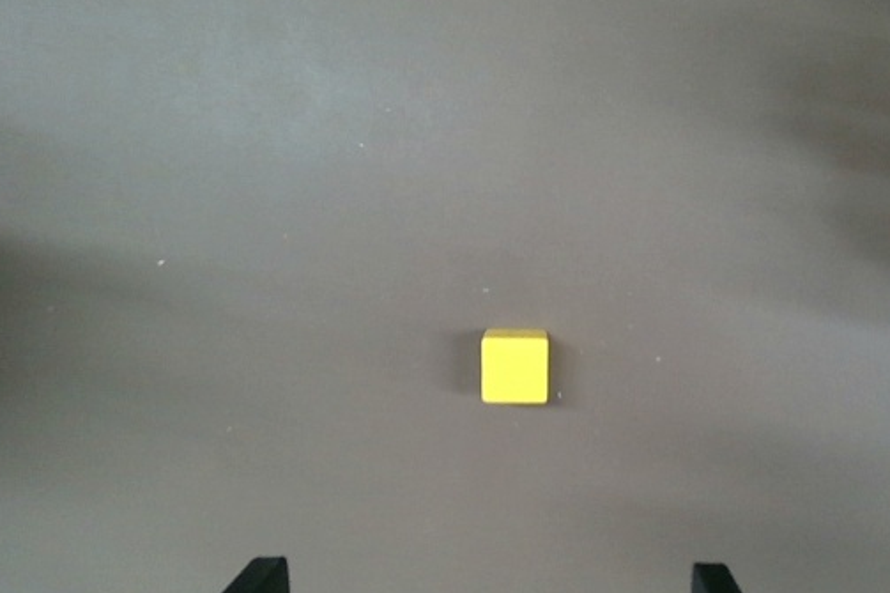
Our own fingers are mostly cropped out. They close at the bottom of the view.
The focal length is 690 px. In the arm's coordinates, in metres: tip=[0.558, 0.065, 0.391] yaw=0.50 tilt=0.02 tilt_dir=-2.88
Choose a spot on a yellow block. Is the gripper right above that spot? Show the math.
Yellow block: at (515, 354)
Going straight down, the gripper lands at: (533, 356)
Offset right in the image ≈ -0.014 m
Offset up in the image ≈ 0.002 m
Image right, in the arm's axes = (cos(yaw), sin(yaw)) = (cos(0.50), sin(0.50)) = (0.878, 0.479)
Image up, in the arm's axes = (-sin(yaw), cos(yaw)) = (-0.479, 0.878)
Move = offset right × image right + offset up × image up = -0.014 × (0.878, 0.479) + 0.002 × (-0.479, 0.878) = (-0.013, -0.005) m
New position = tip + move = (0.558, 0.065) + (-0.013, -0.005) = (0.545, 0.060) m
Length of the move = √((-0.013)² + (-0.005)²) = 0.014 m
Lined up (within 0.02 m)? 0.014 < 0.02, so yes
